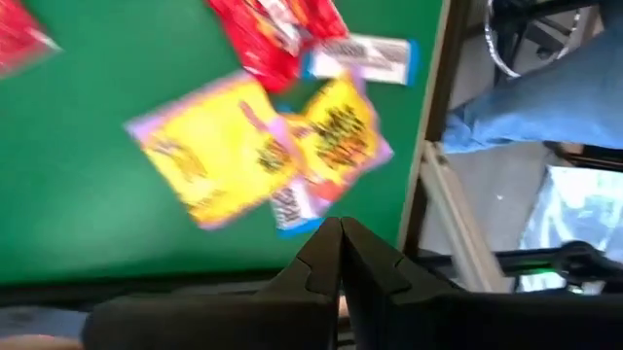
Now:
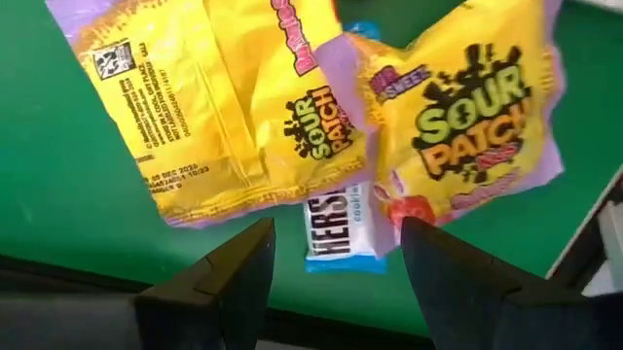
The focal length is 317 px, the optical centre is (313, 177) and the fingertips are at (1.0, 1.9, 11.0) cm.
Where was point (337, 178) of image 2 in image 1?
[287, 180]
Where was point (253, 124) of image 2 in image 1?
[242, 163]
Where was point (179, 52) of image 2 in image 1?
[197, 136]
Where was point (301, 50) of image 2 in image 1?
[257, 124]
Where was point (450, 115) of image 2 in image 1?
[330, 140]
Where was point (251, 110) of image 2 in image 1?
[239, 156]
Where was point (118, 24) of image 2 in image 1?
[164, 129]
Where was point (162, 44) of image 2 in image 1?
[187, 134]
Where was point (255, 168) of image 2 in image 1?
[247, 185]
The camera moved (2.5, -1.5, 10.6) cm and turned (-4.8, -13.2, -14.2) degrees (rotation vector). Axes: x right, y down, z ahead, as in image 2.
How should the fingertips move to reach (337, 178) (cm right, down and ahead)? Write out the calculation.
Match in image 1: (287, 180)
Lens distortion: small
Without the rotation = (287, 180) rotated by (4.8, 13.2, 14.2) degrees = (363, 156)
Shift in x = 363 - 337 = 26 px
Pixels from centre = 363 - 313 = 50 px
Depth = (focal length · move right - pixels from centre · move ahead) / shift = (317 · 2.5 - 50 · 10.6) / 26 = (792.5 - 530) / 26 = 262.5 / 26 = 10.1 cm
Right of the camera = (x - centre x) · depth / focal length = (337 - 313) · 10.1 / 317 = 0.8 cm
Down from the camera = (y - centre y) · depth / focal length = (178 - 177) · 10.1 / 317 = 0.0 cm
Offset = (right, down, depth) - fingertips = (0.8, 0.0, 10.1) - (1.0, 1.9, 11.0) = (-0.2, -1.9, -0.9) cm
Is that point where the fingertips would close? no
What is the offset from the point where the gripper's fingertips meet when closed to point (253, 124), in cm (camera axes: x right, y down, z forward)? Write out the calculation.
Match in image 1: (242, 163)
Lens distortion: small
Without the rotation = (242, 163) rotated by (4.8, 13.2, 14.2) degrees = (324, 129)
Shift in x = 324 - 253 = 71 px
Pixels from centre = 324 - 313 = 11 px
Depth = (focal length · move right - pixels from centre · move ahead) / shift = (317 · 2.5 - 11 · 10.6) / 71 = (792.5 - 116.6) / 71 = 675.9 / 71 = 9.5 cm
Right of the camera = (x - centre x) · depth / focal length = (253 - 313) · 9.5 / 317 = -1.8 cm
Down from the camera = (y - centre y) · depth / focal length = (124 - 177) · 9.5 / 317 = -1.6 cm
Offset = (right, down, depth) - fingertips = (-1.8, -1.6, 9.5) - (1.0, 1.9, 11.0) = (-2.8, -3.5, -1.5) cm
Is that point where the fingertips would close? no
